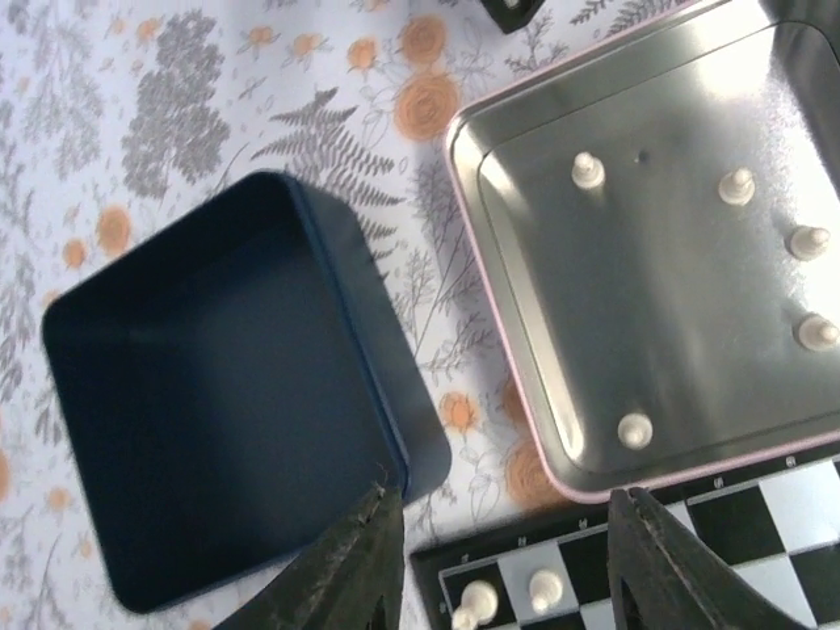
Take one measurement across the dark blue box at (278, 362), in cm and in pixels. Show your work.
True span ≈ 19.2 cm
Edge pixels: (72, 446), (395, 315)
Apparent span = √((395 - 72)² + (446 - 315)²) = 349 px
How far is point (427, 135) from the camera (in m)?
0.33
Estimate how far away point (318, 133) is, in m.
0.35
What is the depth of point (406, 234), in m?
0.33
